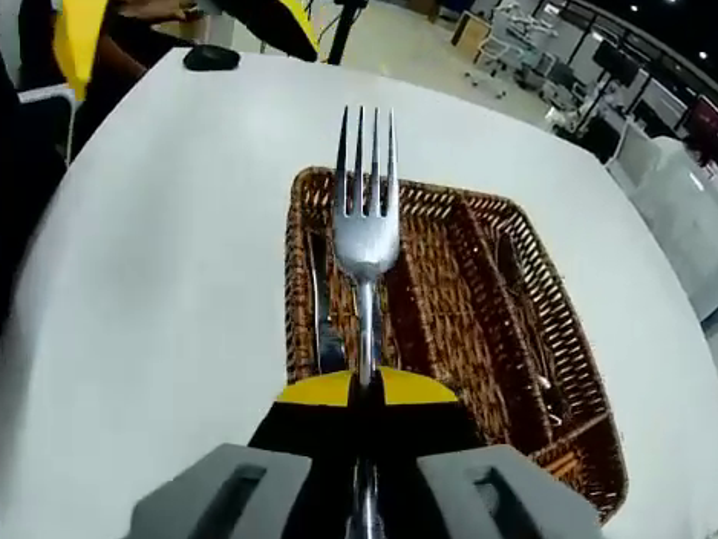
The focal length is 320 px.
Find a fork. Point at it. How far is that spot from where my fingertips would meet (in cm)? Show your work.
Where the fingertips would meet: at (389, 358), depth ≈ 12.8 cm
Fork: at (366, 236), depth ≈ 12.4 cm
Forward = object depth − fingertip depth = 12.4 − 12.8 = -0.4 cm
Right of the fingertips ≈ -1.0 cm
Down from the fingertips ≈ -5.1 cm
Distance = √(forward² + right² + down²) = √((-0.4)² + (-1.0)² + (-5.1)²) = 5.2 cm
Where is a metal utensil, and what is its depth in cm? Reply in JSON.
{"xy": [329, 351], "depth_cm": 21.4}
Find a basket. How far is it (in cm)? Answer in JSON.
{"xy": [478, 316], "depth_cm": 27.0}
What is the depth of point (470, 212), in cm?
30.3
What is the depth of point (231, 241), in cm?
25.8
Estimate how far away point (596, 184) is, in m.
0.649
